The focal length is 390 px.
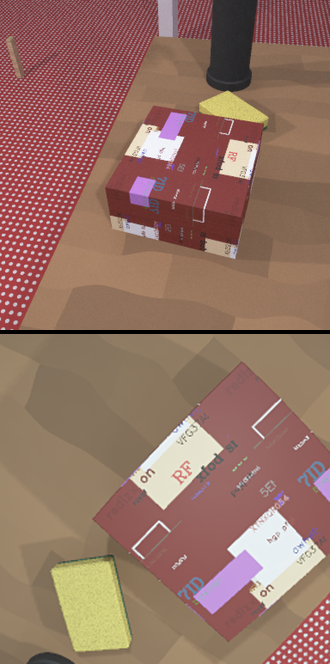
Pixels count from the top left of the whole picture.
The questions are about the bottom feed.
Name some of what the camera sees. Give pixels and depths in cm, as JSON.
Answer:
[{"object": "box", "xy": [236, 504], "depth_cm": 31.9}, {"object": "sponge", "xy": [92, 603], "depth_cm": 41.1}]

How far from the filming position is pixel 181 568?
33.3 centimetres

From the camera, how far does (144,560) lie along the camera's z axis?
13.22 inches

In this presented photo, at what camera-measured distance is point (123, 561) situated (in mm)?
425

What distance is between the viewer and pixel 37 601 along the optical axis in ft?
1.461

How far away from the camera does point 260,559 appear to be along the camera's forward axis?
325mm

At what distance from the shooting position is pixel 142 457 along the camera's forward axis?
0.404 meters
